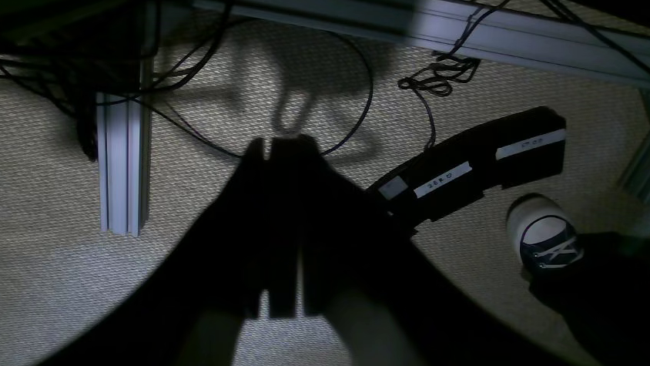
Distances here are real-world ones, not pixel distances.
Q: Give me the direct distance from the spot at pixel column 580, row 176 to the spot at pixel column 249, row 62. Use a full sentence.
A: The spot at pixel column 249, row 62 lies at a distance from the spot at pixel column 580, row 176 of about 0.545 m.
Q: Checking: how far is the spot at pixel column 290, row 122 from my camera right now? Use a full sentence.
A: The depth at the spot at pixel column 290, row 122 is 0.630 m.
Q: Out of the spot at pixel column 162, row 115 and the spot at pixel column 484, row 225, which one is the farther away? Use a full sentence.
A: Between the spot at pixel column 162, row 115 and the spot at pixel column 484, row 225, the more distant from the lens is the spot at pixel column 484, row 225.
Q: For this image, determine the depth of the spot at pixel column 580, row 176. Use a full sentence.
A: Along the camera's viewing axis, the spot at pixel column 580, row 176 is 0.702 m out.
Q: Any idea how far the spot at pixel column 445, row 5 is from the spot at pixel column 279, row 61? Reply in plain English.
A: Straight-line distance, the spot at pixel column 445, row 5 to the spot at pixel column 279, row 61: 0.222 m.
